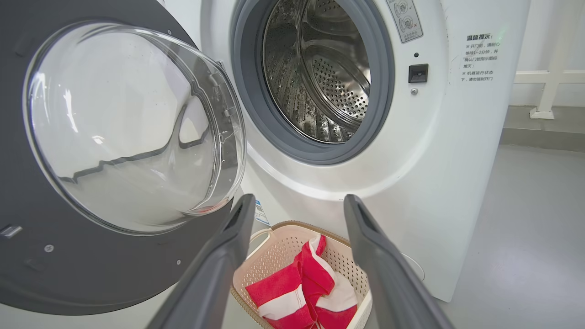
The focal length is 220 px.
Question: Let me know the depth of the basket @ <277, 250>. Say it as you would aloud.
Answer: sixty-two centimetres

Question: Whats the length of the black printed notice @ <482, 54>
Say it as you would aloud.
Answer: five centimetres

